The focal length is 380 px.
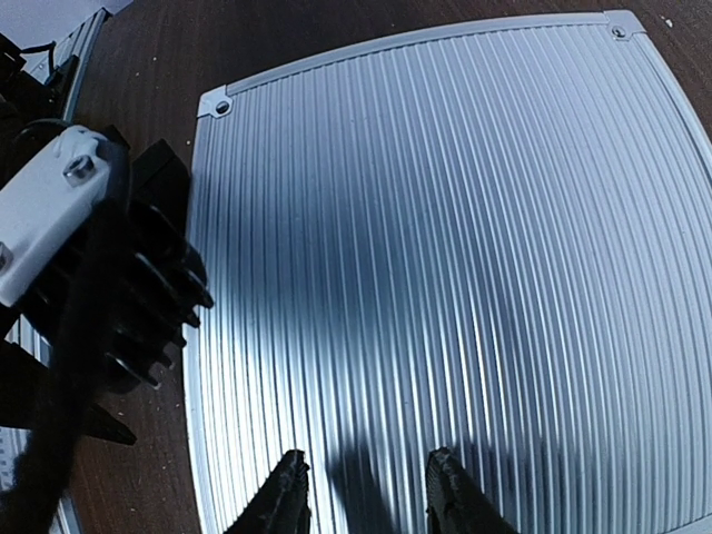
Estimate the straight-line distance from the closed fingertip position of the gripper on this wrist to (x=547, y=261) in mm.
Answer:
87

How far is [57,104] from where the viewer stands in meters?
0.31

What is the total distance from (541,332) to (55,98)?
514 mm

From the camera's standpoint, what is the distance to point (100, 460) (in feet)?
0.62

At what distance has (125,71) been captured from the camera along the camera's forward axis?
29.2cm

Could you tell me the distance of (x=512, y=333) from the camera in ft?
0.38

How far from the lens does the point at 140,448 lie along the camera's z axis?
0.18 meters

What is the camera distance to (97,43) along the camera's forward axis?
1.118 feet

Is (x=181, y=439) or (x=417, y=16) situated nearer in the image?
(x=181, y=439)

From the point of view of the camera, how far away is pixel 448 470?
0.08 meters

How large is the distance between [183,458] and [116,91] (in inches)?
12.86

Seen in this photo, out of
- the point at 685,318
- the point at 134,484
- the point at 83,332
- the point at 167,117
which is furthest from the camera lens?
the point at 167,117

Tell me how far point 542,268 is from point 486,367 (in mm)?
39

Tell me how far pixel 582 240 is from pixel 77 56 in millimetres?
581

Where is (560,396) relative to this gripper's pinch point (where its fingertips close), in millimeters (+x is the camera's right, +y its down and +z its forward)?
(61, -13, 11)

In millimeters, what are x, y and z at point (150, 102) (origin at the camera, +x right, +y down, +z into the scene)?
(-175, -134, 260)

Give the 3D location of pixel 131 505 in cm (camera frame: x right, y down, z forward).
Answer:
(-14.7, 15.4, 17.6)

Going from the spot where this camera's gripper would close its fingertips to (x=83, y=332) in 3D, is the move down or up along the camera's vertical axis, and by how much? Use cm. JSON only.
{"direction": "up", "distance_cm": 4.4}

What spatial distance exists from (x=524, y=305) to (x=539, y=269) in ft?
0.04

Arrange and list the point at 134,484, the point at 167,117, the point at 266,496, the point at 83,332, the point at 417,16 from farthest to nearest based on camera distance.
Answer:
the point at 167,117 → the point at 417,16 → the point at 134,484 → the point at 266,496 → the point at 83,332

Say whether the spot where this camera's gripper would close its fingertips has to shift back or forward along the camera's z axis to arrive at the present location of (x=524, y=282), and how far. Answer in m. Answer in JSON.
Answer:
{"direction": "forward", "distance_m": 0.026}

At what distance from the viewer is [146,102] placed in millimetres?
263

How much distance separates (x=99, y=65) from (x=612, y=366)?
510 millimetres

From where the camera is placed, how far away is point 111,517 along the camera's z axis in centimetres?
17.7

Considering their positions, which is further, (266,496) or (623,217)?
(623,217)

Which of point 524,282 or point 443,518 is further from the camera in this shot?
point 524,282

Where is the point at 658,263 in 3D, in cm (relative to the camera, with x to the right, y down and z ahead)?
(10.9, 0.0, 10.9)
